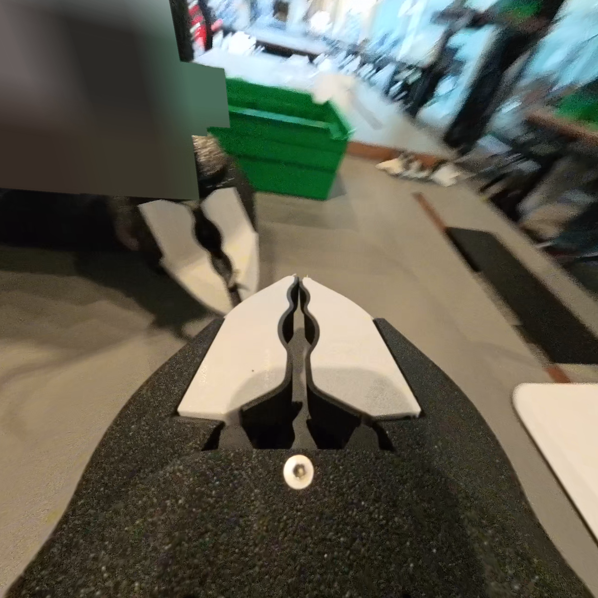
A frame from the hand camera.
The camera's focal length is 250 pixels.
Operator: If I'm looking through this camera, how far away is point (x=502, y=560), in cm?
Robot: ~3.8 cm
Operator: If I'm looking through this camera, how far away is point (x=543, y=316), in cm?
Robot: ~30.6 cm
Operator: If I'm looking through this camera, how far away is point (x=552, y=226), in cm?
Robot: ~232.9 cm
Operator: If I'm looking through this camera, how far away is point (x=342, y=418), in cm?
Robot: ~6.7 cm
Operator: If I'm looking through this camera, how far away is point (x=86, y=279), in cm?
Robot: ~22.8 cm
Operator: If I'm looking through this camera, how far away is point (x=221, y=13), in cm?
Robot: ~308.8 cm
Operator: Kindly provide the distance between point (x=221, y=13) and point (x=502, y=560). (in cm)
Robot: ~478.1 cm
Operator: Estimate how far from the lens point (x=506, y=563) is. (in cm)
Robot: ~3.8 cm
